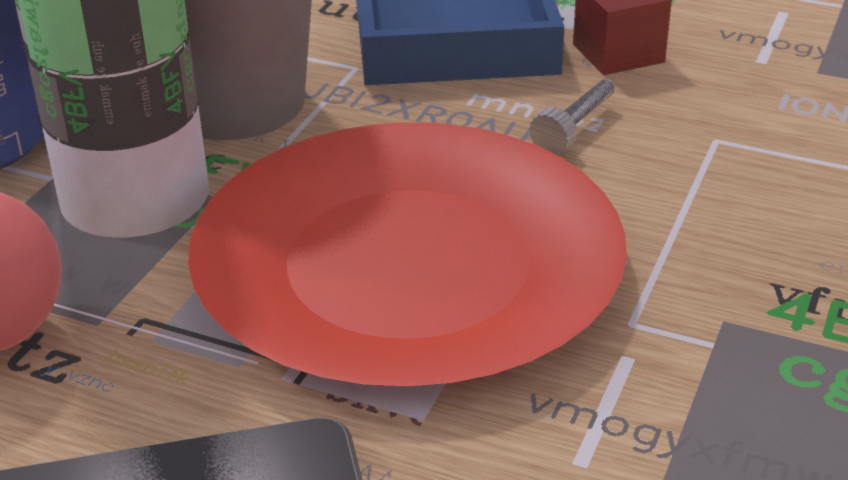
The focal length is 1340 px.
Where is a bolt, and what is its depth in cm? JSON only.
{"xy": [561, 124], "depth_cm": 54.9}
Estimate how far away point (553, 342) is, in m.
0.44
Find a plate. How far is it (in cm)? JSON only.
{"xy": [407, 254], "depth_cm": 50.1}
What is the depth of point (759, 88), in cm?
60.3
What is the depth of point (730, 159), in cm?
55.7
